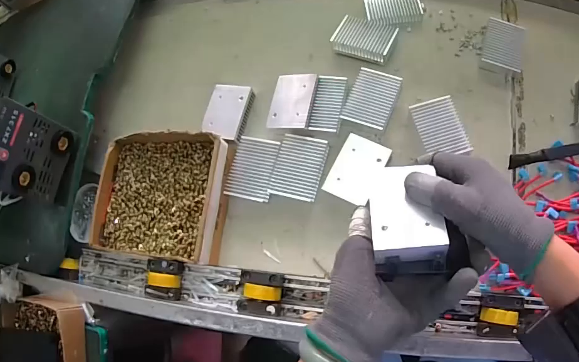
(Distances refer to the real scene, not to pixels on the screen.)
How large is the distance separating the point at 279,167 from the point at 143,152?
23.5 centimetres

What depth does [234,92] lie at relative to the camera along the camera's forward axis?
572mm

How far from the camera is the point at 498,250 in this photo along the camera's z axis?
0.877 feet

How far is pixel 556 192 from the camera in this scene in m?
0.436

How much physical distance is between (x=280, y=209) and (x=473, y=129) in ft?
0.941

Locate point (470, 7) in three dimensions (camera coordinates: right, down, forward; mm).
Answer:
(276, -303, 544)

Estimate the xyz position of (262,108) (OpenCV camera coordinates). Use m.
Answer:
(-0.043, -0.109, 0.575)

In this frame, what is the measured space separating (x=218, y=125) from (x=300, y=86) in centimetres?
13.3

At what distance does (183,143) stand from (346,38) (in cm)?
28.4

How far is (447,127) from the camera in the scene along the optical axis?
0.484 m

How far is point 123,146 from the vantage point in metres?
0.594

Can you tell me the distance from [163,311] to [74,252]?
24.7 centimetres

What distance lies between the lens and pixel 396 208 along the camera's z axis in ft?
1.040

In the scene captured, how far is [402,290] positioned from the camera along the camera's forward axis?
0.307 m

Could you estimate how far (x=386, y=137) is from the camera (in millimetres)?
521

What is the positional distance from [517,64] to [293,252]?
42.8 cm

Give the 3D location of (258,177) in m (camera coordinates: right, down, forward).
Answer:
(-0.043, -0.005, 0.531)

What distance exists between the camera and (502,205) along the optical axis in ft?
0.874
